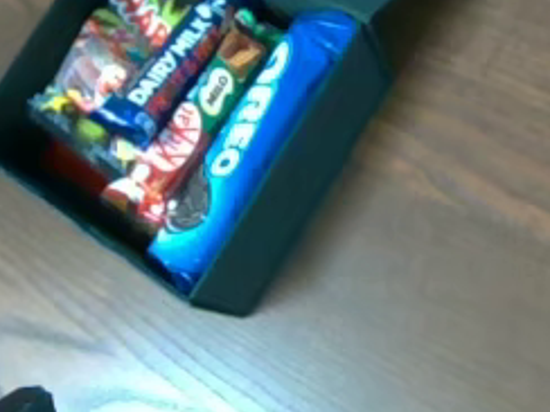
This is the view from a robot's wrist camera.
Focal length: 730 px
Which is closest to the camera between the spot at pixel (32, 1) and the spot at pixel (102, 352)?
Should be the spot at pixel (102, 352).
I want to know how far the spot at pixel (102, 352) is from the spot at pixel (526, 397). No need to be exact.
Just about 0.27 meters.
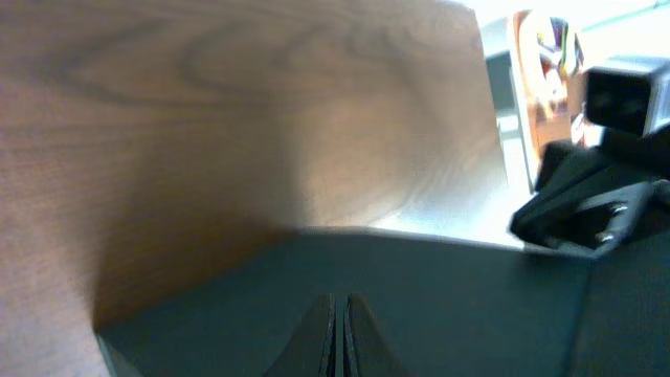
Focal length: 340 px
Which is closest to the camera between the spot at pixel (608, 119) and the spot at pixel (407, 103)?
Should be the spot at pixel (608, 119).
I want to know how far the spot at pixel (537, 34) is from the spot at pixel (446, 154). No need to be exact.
Just about 0.73 meters.
